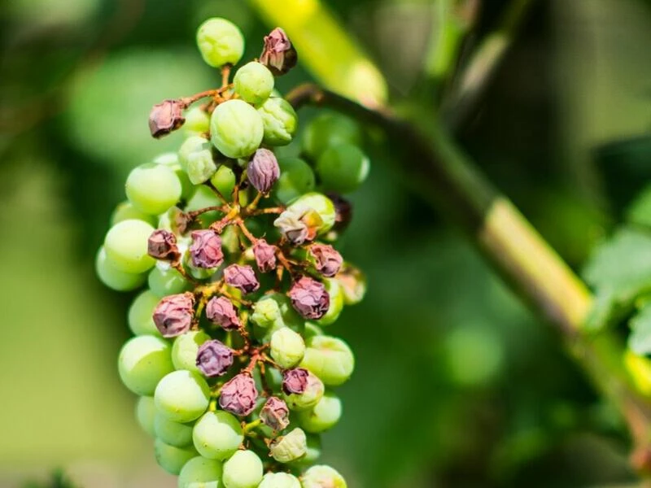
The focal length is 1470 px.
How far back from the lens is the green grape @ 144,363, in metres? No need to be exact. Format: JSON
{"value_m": 0.34}
